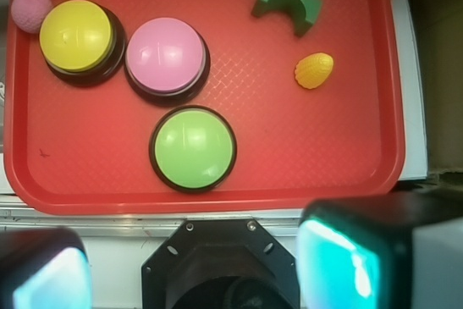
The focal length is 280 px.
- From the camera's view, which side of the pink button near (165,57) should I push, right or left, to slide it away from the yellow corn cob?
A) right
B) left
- A) right
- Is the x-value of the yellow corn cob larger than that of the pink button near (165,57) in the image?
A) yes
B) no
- A) yes
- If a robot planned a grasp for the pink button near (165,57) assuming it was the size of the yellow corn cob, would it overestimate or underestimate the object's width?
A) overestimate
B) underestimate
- B) underestimate
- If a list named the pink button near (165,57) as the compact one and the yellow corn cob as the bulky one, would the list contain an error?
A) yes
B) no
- A) yes
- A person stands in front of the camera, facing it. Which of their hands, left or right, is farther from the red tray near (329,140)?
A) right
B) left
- A) right
